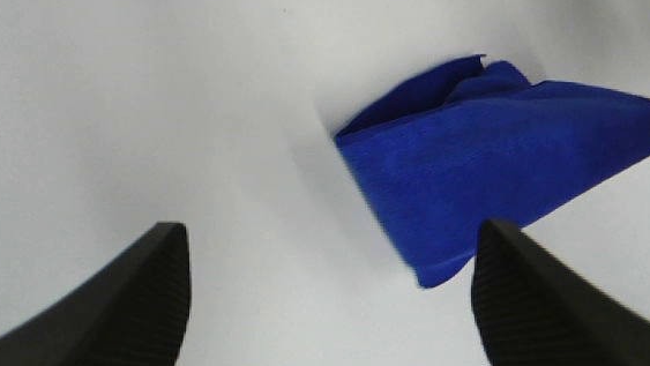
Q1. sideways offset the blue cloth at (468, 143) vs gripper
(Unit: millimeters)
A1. right 94 mm

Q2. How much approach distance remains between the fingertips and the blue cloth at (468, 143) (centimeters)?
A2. about 24.3 cm

